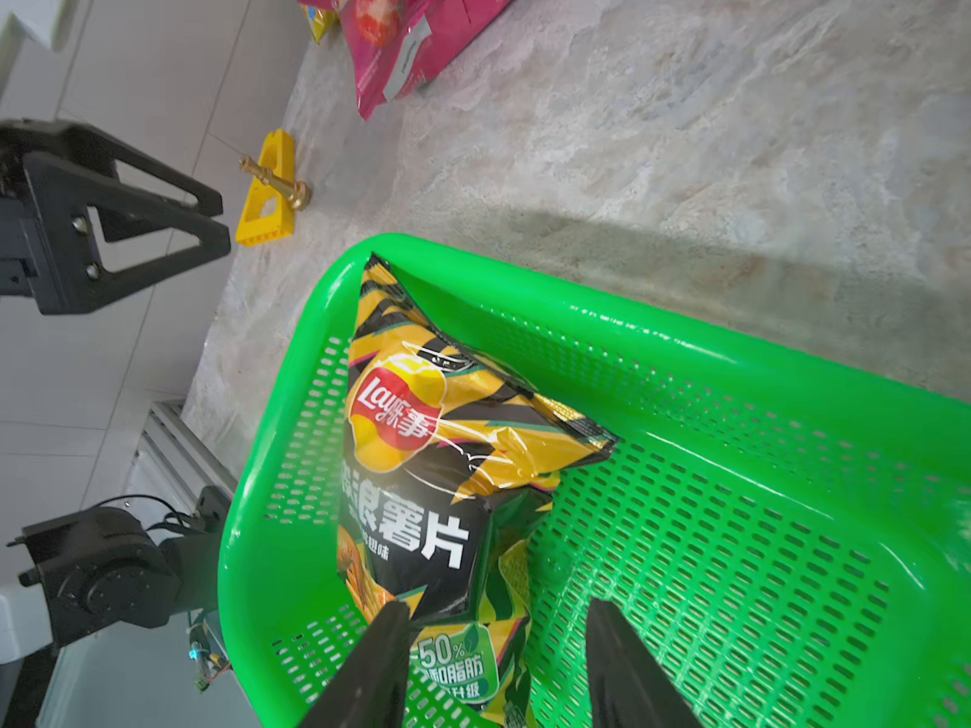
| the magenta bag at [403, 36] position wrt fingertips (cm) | 7.9 to the left; 17.5 up; 34.2 forward |
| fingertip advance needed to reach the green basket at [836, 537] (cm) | 7.8 |
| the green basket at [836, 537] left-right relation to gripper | right |
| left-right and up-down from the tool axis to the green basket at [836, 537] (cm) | 15.5 to the right; 5.4 down |
